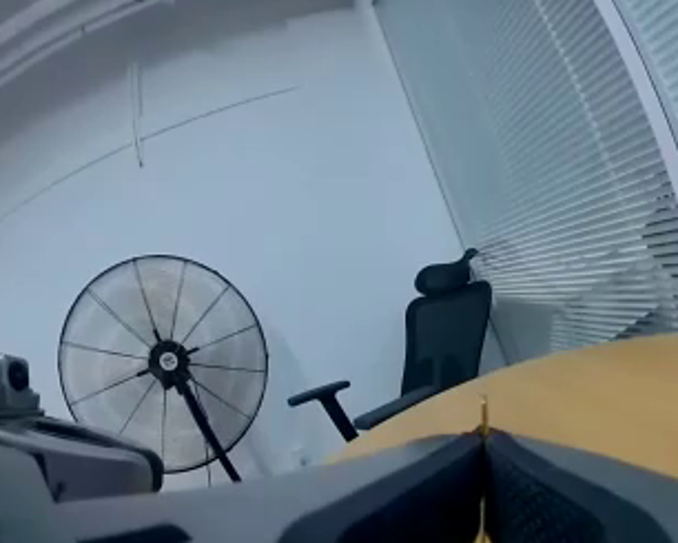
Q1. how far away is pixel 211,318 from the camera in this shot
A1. approx. 1.36 m

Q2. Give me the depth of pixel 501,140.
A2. approx. 0.85 m

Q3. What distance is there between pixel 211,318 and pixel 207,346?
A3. approx. 0.11 m

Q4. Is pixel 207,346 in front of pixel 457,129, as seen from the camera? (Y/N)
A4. N

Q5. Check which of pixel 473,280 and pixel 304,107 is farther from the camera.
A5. pixel 304,107

